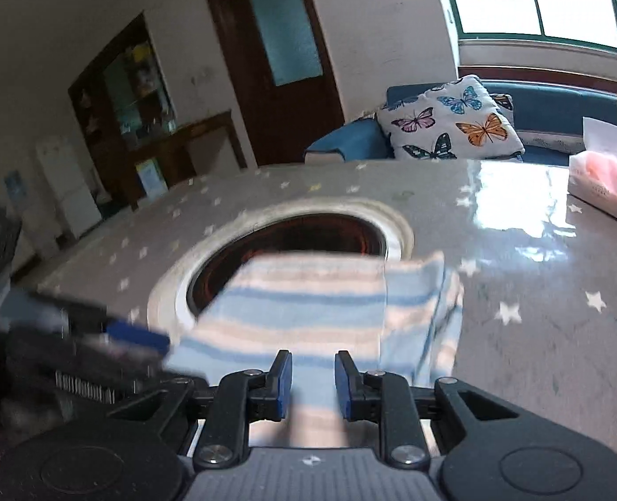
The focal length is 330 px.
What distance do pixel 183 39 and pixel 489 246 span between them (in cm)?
300.7

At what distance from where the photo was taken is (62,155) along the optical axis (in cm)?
323.3

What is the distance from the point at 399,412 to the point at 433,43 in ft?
6.846

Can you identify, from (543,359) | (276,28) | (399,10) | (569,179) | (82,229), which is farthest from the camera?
(82,229)

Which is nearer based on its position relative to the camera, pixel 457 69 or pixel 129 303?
pixel 129 303

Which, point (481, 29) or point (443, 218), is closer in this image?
point (443, 218)

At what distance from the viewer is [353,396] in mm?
89

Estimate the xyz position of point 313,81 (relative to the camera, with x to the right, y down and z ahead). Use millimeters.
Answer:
(36, -1263, 2225)

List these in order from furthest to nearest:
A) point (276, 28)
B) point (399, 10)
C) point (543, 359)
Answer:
point (276, 28) → point (399, 10) → point (543, 359)

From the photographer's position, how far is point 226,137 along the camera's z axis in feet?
8.801

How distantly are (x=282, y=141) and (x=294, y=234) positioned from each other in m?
2.396

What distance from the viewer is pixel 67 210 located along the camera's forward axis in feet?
10.978

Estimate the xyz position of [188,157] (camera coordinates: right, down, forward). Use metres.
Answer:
(-1.177, -0.931, 3.015)

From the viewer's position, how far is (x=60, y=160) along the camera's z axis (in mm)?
3208

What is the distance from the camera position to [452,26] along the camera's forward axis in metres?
1.622

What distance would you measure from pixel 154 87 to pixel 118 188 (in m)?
1.722

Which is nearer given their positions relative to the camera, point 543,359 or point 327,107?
point 543,359

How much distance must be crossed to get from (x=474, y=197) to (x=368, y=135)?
122.7cm

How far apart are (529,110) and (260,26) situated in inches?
83.60

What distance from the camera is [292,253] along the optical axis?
0.388 m

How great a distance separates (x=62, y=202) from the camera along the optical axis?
3.270 metres

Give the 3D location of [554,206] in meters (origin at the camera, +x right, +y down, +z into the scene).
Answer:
(0.313, -0.065, 0.333)

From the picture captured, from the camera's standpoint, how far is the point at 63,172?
3259 mm
